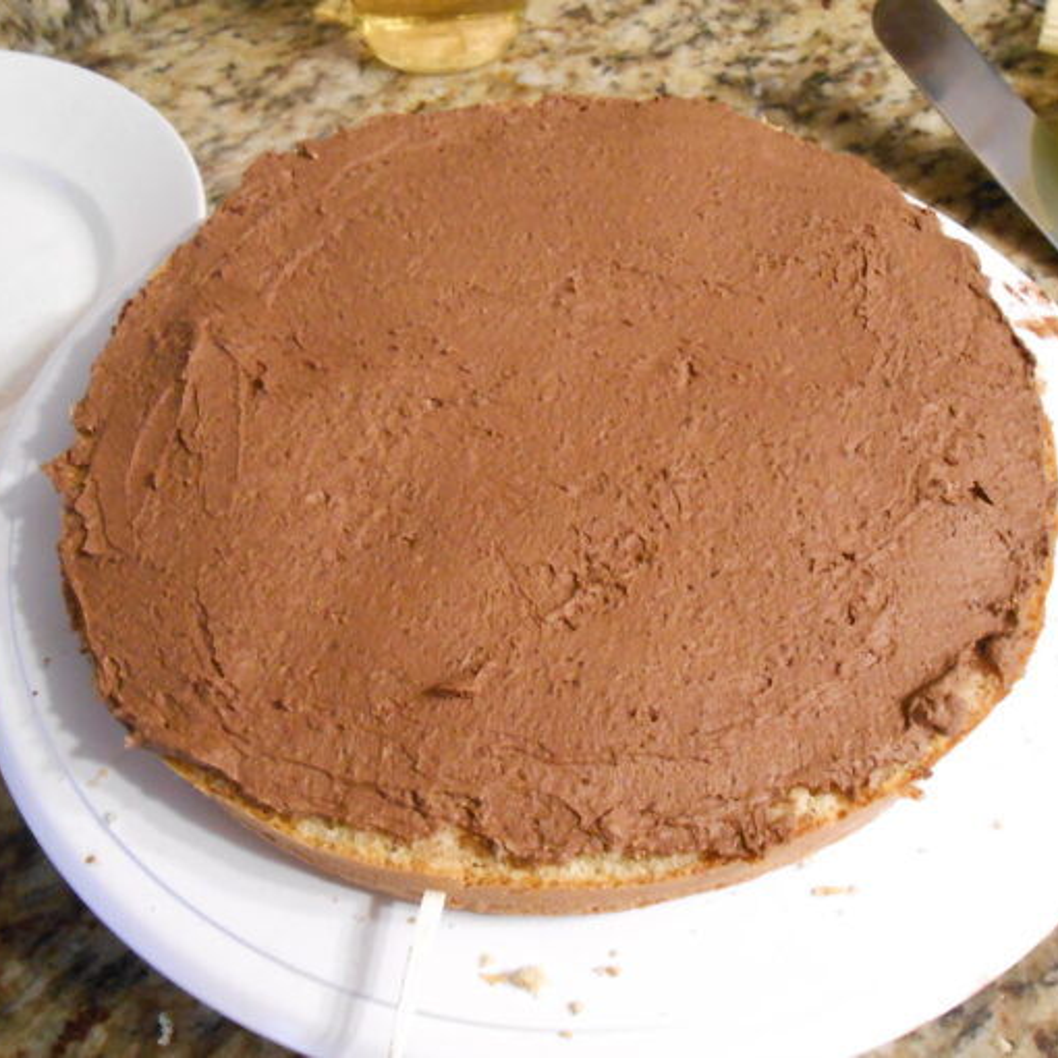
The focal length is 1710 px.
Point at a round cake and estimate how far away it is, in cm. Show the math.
Position in the image: (557, 498)
Endpoints: (67, 532), (1054, 474)
Span in pixels = √((1054 − 67)² + (532 − 474)²) = 989 px
True span ≈ 23.5 cm
Distance = focal length × true span ÷ span in pixels = 1710 × 23.5 ÷ 989 = 40.6 cm
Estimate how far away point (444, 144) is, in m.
0.479
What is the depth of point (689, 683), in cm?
38.2
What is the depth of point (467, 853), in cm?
38.0
